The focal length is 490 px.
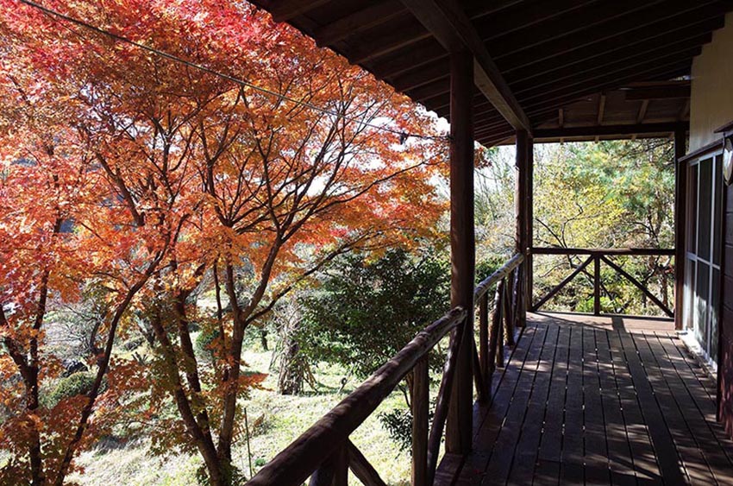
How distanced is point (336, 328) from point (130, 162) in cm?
315

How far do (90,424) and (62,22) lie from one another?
4000 mm

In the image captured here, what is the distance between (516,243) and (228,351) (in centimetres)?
398

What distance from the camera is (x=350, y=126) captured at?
20.0 ft

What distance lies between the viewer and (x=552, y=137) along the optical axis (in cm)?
611

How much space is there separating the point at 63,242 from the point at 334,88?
3270mm

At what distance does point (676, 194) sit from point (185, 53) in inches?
199

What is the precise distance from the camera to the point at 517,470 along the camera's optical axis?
7.84ft

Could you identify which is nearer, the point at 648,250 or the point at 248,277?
the point at 648,250

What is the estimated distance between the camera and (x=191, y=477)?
7812 mm

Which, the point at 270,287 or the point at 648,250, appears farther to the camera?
the point at 270,287

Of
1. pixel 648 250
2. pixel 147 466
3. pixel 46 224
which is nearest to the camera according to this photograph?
pixel 46 224

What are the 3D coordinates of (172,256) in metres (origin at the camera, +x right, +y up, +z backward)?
(-2.24, -0.16, -5.59)

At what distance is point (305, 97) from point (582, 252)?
12.4ft

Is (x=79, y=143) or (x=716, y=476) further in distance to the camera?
(x=79, y=143)

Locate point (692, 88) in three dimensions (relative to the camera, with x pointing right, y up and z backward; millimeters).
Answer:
(2996, 1421, -4473)

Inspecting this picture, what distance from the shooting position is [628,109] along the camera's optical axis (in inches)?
215

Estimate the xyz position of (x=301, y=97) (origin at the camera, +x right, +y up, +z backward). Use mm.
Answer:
(-711, 1581, -5305)

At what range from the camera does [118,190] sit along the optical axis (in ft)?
18.3

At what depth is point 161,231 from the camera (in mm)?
5344

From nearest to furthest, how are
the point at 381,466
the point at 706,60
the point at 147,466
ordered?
1. the point at 706,60
2. the point at 381,466
3. the point at 147,466

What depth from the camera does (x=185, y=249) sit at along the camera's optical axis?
5.68 meters

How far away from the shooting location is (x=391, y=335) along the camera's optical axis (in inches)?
247
